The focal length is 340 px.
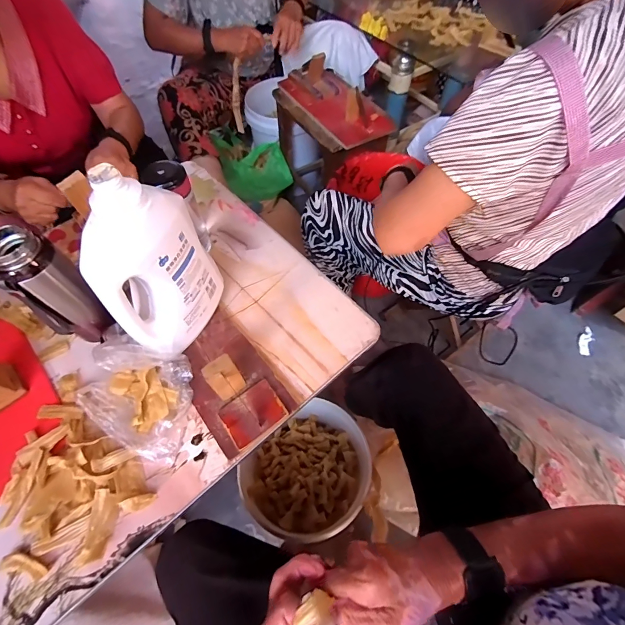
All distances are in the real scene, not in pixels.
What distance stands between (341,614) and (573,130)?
54.8 cm

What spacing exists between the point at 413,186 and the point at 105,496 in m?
0.591

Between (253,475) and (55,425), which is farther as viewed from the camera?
(253,475)

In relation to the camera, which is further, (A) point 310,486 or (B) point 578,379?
(B) point 578,379

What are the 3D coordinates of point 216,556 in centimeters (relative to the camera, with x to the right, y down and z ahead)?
(-13.4, 34.0, 48.0)

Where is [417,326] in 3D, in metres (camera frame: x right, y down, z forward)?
(0.350, 0.048, 1.144)

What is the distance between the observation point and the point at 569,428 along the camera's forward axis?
33.64 inches

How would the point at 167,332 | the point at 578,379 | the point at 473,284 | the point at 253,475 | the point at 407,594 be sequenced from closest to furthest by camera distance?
1. the point at 407,594
2. the point at 167,332
3. the point at 473,284
4. the point at 253,475
5. the point at 578,379

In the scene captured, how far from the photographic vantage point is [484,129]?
429mm

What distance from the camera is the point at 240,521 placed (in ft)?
2.754

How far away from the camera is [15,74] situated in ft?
2.325

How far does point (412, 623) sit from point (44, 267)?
0.544 metres

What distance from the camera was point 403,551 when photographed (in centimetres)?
31.7

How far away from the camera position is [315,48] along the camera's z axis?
1.188m

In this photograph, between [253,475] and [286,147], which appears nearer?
[253,475]

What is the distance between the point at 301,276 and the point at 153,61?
220.0 centimetres

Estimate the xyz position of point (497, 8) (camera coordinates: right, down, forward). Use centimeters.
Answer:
(73.9, -121.4, 137.7)

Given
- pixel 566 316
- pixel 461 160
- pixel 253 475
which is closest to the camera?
pixel 461 160

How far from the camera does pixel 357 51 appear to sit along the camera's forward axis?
1.192m

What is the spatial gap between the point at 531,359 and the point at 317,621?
102.7 cm

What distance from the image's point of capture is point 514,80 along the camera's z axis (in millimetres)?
400

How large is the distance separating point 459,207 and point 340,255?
431 millimetres

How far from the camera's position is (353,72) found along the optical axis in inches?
47.11
